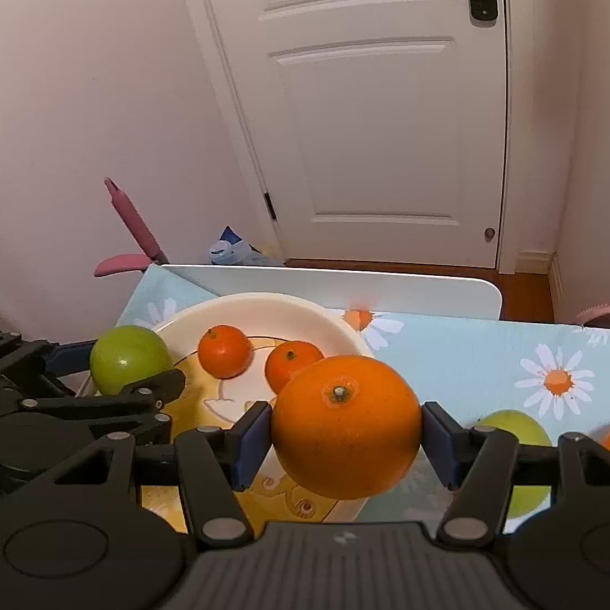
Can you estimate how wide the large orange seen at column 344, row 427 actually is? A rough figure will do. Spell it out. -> five centimetres
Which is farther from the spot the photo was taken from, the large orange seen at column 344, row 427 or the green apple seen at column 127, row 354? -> the green apple
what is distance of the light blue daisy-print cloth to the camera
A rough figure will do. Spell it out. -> twenty-three centimetres
